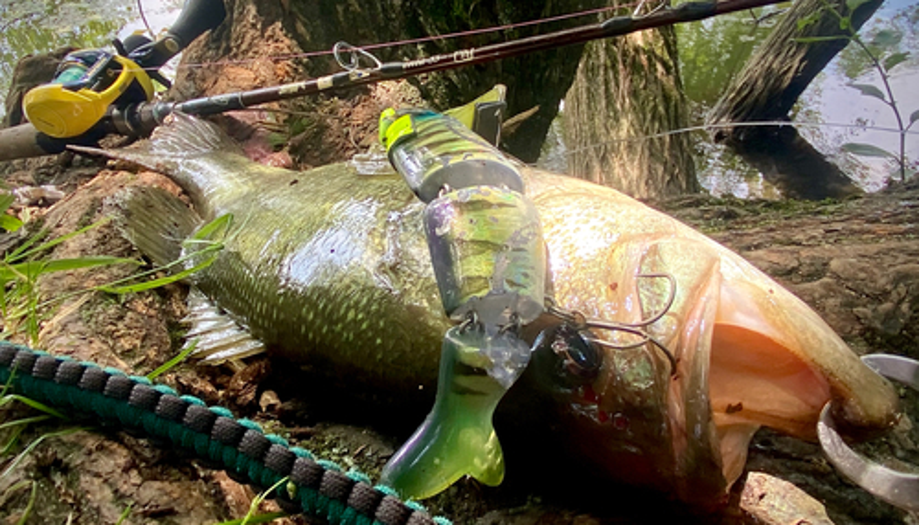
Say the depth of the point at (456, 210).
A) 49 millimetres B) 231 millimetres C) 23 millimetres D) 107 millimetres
B
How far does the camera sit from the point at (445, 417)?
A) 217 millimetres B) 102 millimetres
A
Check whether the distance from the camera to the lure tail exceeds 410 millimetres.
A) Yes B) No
B
